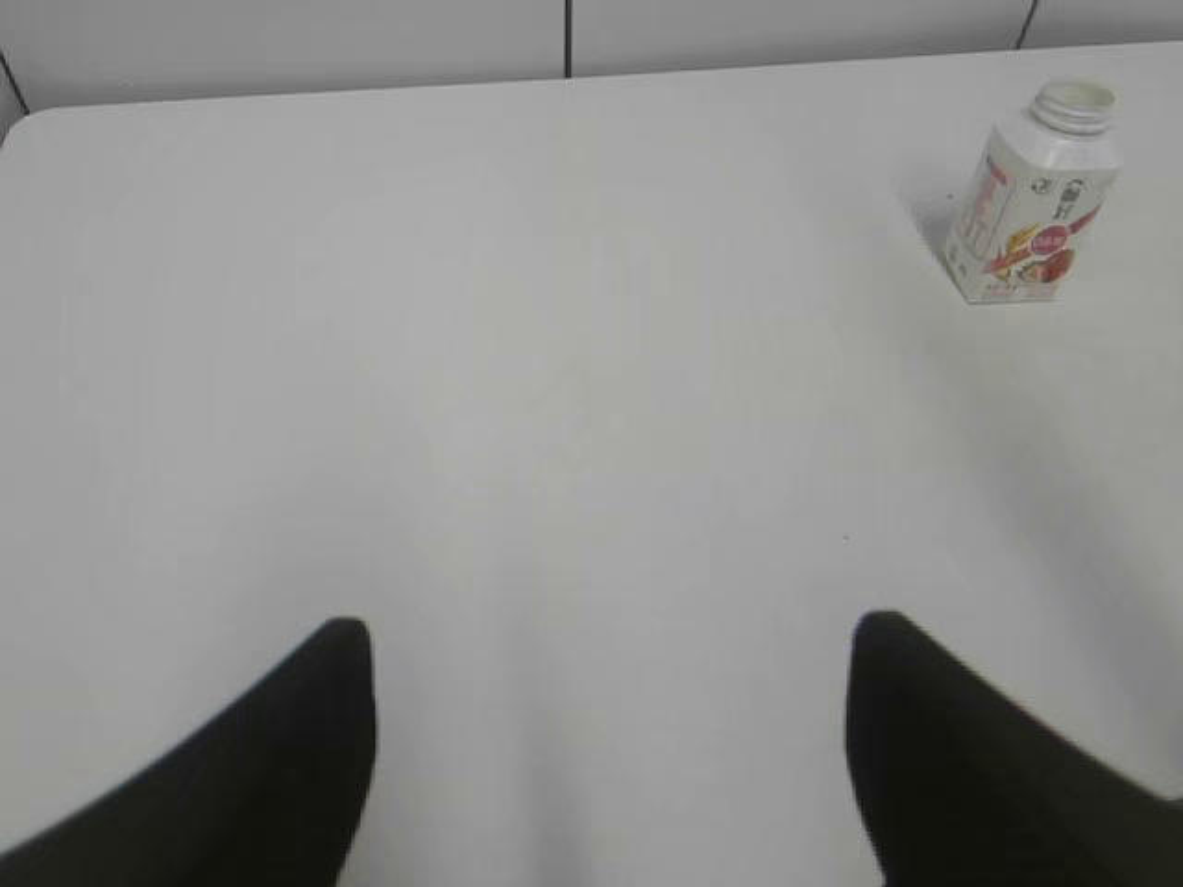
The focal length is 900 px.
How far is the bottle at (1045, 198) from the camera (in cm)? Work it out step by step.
True size ≈ 5.4 cm
Endpoints: (980, 166), (1092, 222)
Size in the image = √((1092 - 980)² + (222 - 166)²) = 125 px
Depth = focal length · true size / size in the image = 900 · 5.4 / 125 = 38.9 cm
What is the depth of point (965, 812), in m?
0.087
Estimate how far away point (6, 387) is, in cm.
40.0
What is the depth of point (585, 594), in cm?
33.1
